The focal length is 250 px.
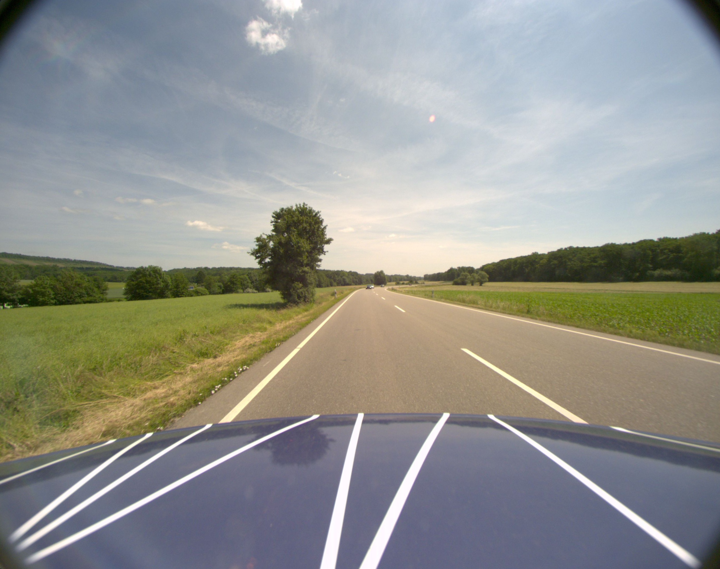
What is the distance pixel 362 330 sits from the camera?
361 inches

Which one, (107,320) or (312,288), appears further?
(312,288)

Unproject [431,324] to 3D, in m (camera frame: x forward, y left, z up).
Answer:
(10.26, -2.83, -1.49)

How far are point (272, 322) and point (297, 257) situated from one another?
1013cm

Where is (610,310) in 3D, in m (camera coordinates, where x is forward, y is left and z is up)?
(23.89, -23.54, -2.20)

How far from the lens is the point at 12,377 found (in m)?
5.09

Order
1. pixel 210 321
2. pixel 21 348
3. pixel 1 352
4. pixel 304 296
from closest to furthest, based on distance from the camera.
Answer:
pixel 1 352 < pixel 21 348 < pixel 210 321 < pixel 304 296

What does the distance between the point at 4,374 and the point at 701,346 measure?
73.9 ft

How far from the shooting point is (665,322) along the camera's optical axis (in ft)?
53.7

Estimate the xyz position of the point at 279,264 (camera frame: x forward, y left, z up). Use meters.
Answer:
(22.15, 7.17, 1.95)

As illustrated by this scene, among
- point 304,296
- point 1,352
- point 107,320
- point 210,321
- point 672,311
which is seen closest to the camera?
point 1,352

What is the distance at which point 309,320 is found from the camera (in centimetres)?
1166

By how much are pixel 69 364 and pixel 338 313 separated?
1010cm

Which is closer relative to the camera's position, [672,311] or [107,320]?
[107,320]

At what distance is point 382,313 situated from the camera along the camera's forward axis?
1407 cm

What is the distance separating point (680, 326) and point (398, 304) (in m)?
16.9

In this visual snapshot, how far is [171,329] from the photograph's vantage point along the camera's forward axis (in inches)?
418

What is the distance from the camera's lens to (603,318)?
18.6 metres

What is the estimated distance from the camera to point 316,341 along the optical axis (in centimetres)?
745

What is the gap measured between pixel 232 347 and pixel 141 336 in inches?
161

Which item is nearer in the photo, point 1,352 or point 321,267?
point 1,352

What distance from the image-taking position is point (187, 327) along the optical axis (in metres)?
11.4

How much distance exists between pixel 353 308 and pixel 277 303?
1342 cm
